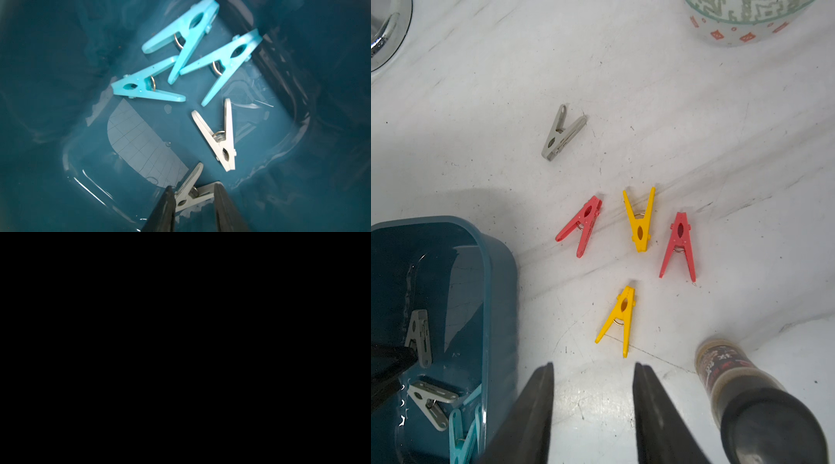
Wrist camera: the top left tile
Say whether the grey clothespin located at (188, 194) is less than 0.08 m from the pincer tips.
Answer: Yes.
